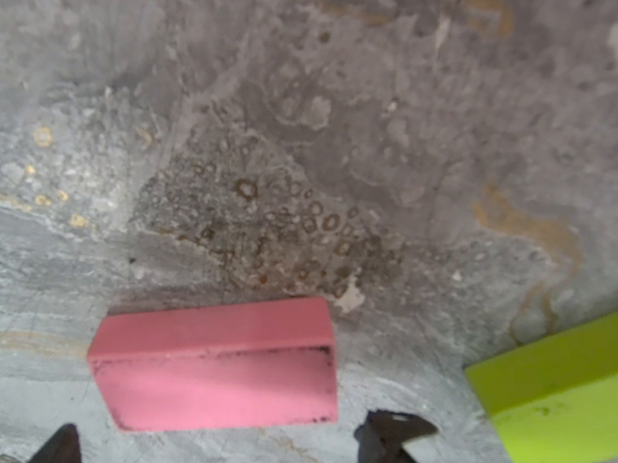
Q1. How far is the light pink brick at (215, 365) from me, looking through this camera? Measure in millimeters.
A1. About 85 millimeters.

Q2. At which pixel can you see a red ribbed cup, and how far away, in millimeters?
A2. Not in this picture.

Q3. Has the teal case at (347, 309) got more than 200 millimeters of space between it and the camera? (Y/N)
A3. No teal case visible.

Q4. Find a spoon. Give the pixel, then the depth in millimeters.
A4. Not in view.

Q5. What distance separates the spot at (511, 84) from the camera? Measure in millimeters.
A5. About 79 millimeters.

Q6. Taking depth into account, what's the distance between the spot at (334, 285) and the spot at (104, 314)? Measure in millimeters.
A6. About 61 millimeters.

